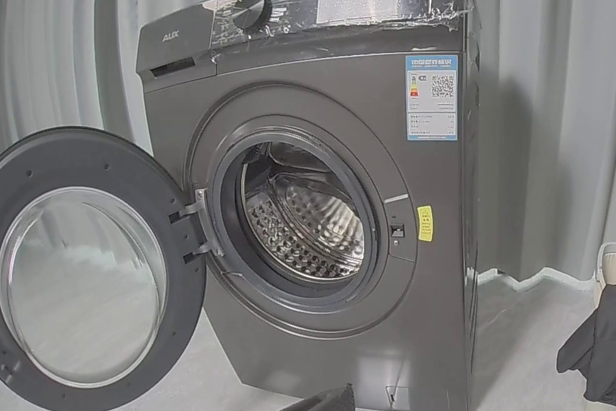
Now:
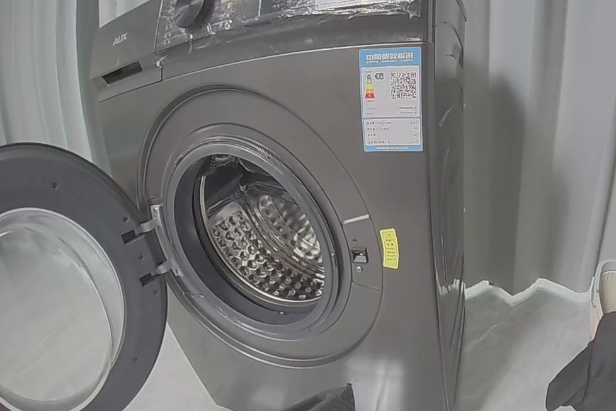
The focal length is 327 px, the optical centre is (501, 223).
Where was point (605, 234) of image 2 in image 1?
[606, 225]
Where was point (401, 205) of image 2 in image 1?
[437, 186]
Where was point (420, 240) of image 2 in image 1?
[451, 217]
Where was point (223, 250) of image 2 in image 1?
[258, 234]
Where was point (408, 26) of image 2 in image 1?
[447, 37]
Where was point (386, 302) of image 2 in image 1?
[418, 272]
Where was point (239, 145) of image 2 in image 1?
[290, 133]
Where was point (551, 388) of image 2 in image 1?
[560, 353]
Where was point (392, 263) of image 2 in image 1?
[427, 236]
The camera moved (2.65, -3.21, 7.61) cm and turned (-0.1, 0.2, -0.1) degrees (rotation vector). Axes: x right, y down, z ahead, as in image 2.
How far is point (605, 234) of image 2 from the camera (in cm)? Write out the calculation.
Same point in image 1: (606, 225)
Lens distortion: small
Corrected for the turn = (606, 225) rotated by (0.1, -0.2, 0.1) degrees = (605, 225)
Parallax in y = 225 - 234 = -9 px, too small to triangulate
Estimated depth ≈ 111.8 cm
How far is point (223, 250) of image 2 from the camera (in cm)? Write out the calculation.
Same point in image 1: (258, 234)
Lens distortion: too large to triangulate
Estimated depth ≈ 50.8 cm
